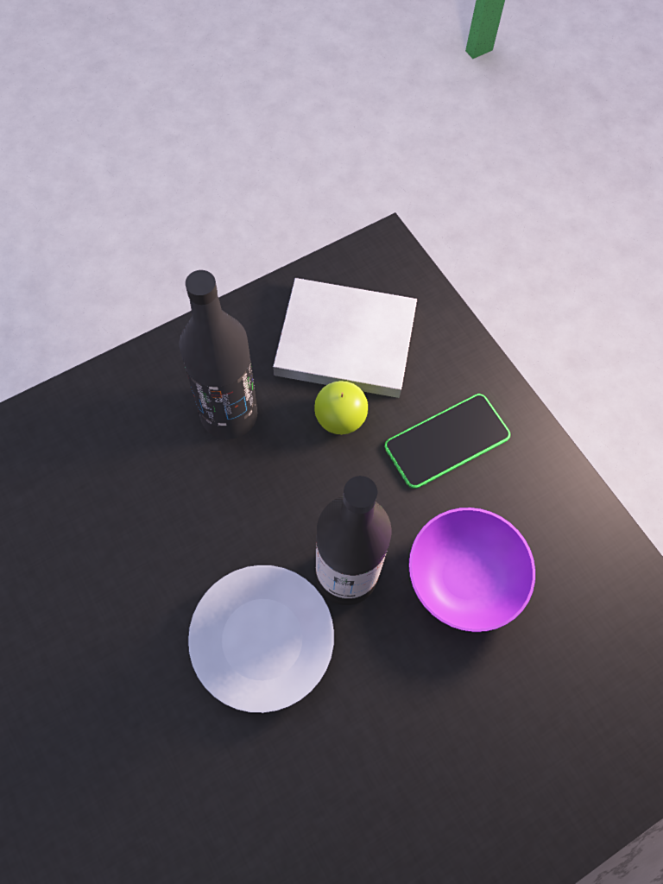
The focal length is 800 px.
Is the plate at (261, 639) less than 2000 millimetres from the camera?
Answer:
Yes.
Find the distance between the bottle at (217, 362) and the camera. A rough figure will do. Reply in plain English.
Answer:
Around 874 millimetres.
Would the point at (484, 439) be more than 490 millimetres from the camera in this shot?
Answer:
Yes.
How far from the camera would you say the phone at (446, 441) is? A rough figure will do. Reply in plain English.
Answer:
Approximately 1050 millimetres.
